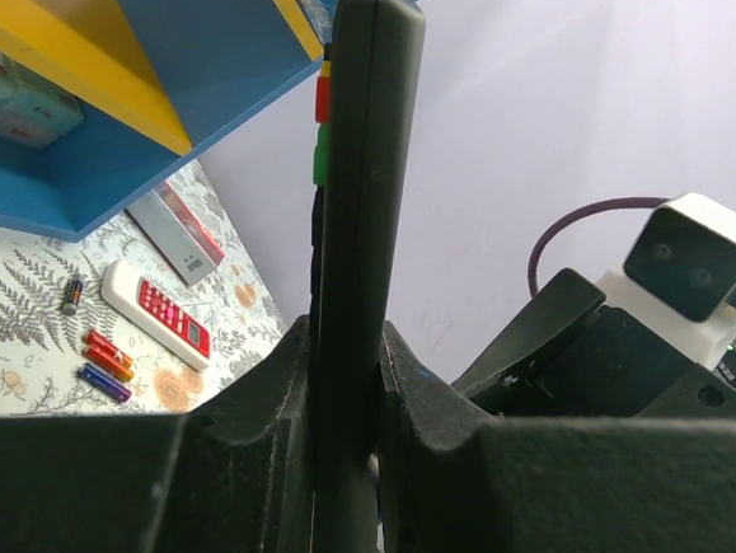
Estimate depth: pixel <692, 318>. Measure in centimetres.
21.7 centimetres.

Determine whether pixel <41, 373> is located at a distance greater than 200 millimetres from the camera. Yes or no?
Yes.

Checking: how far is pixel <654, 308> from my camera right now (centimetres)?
22.5 centimetres.

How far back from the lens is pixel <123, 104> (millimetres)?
327 millimetres.

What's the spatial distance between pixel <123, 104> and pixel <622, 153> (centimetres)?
71.7 centimetres.

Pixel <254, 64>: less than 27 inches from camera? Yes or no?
Yes.

